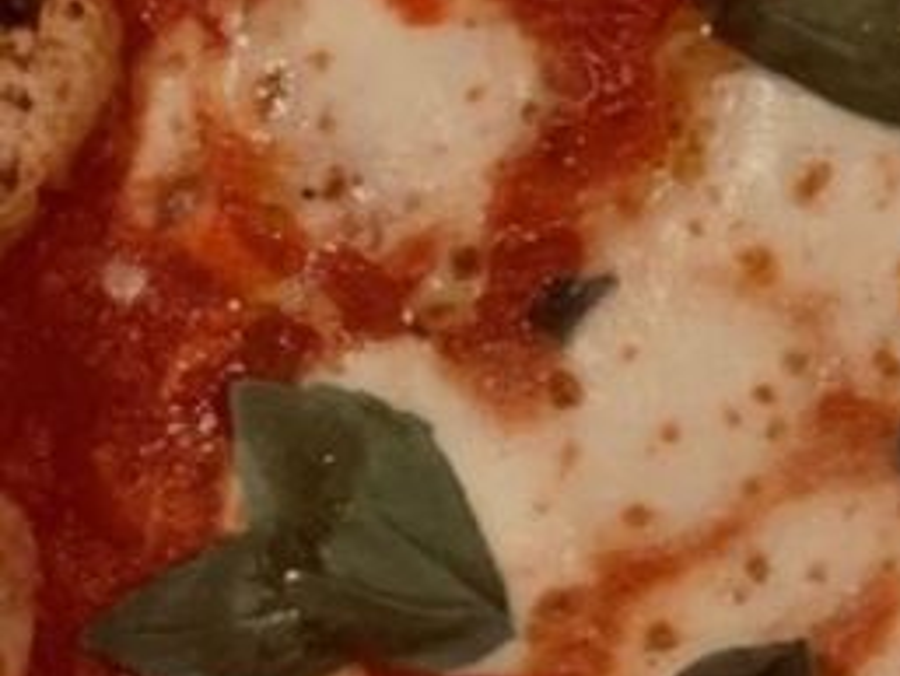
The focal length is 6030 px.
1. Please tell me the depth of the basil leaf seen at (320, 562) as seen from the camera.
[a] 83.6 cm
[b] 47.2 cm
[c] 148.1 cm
a
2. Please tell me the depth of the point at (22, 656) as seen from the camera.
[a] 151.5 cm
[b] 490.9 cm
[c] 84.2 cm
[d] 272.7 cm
c
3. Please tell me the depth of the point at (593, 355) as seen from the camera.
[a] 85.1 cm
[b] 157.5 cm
a
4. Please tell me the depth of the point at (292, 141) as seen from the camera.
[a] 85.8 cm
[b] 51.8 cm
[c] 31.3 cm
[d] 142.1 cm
a
